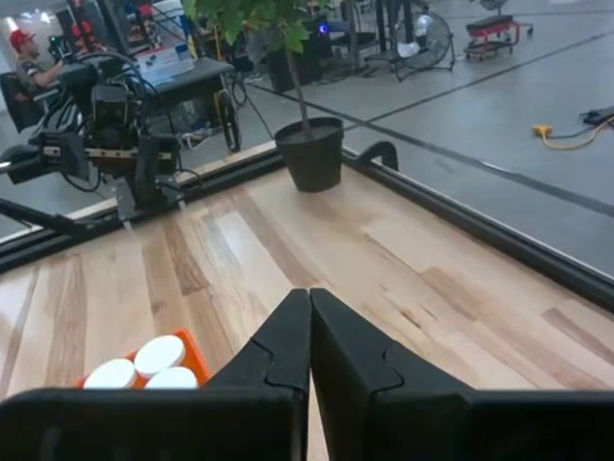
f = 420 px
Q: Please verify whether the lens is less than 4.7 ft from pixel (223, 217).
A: Yes.
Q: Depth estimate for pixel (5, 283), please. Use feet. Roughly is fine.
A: Approx. 2 ft.
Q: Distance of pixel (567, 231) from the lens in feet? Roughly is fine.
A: Approx. 6 ft.
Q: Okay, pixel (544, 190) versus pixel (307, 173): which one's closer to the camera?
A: Pixel (307, 173).
